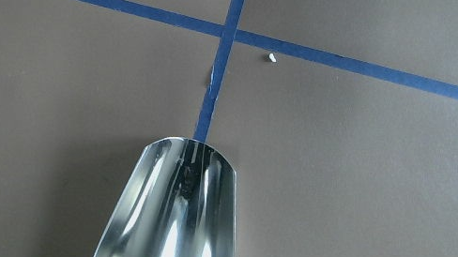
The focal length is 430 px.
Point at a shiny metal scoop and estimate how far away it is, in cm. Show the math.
Location: (166, 246)
Opposite edges: (110, 219), (234, 219)
Span in the image = 234 - 110 = 124 px
Actual span ≈ 9.1 cm
Distance = focal length · actual span / span in the image = 430 · 9.1 / 124 = 31.6 cm
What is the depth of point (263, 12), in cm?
34.8
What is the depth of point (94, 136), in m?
0.35
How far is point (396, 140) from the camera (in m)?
0.33
